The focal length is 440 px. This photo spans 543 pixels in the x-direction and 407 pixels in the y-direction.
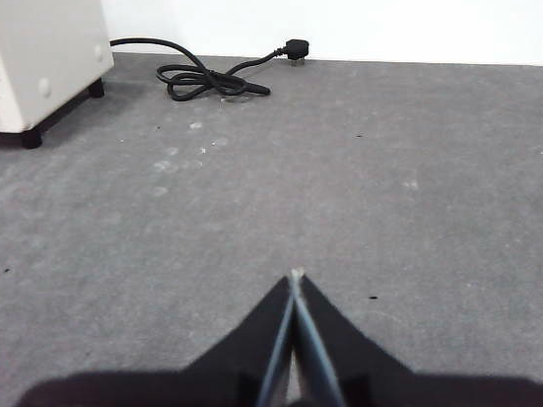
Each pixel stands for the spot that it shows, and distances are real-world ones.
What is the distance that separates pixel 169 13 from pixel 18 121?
36.6cm

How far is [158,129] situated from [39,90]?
0.117 metres

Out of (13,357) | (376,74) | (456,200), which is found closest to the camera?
(13,357)

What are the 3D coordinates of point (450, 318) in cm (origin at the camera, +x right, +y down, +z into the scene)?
(11.1, 7.2, 27.2)

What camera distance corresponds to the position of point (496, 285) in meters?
0.294

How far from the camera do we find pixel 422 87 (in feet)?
2.018

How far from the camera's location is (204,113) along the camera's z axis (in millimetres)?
540

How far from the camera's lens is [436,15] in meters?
0.665

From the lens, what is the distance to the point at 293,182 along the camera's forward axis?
1.335 ft

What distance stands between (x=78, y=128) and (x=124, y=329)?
1.005 feet

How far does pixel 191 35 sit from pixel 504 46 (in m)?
0.497

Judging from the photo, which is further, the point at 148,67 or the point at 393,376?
the point at 148,67

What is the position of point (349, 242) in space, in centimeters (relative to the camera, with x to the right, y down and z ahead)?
(5.9, 3.0, 33.4)

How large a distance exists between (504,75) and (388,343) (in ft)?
1.839

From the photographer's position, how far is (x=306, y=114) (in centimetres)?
53.8

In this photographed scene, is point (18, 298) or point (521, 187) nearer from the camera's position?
point (18, 298)

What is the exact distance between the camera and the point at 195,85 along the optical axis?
0.613 metres

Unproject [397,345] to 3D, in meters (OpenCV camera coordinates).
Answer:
(0.073, 0.083, 0.256)

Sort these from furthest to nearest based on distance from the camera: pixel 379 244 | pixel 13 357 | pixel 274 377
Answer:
pixel 379 244
pixel 13 357
pixel 274 377

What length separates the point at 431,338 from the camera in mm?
260

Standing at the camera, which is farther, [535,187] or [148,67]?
[148,67]

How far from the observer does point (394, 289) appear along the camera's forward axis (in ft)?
0.961

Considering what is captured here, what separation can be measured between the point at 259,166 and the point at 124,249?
6.17 inches
